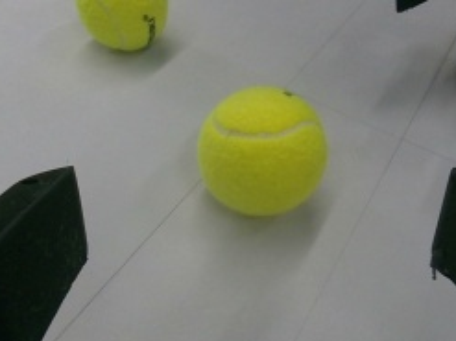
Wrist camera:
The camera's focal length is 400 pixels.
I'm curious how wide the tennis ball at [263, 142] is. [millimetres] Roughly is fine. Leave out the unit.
62

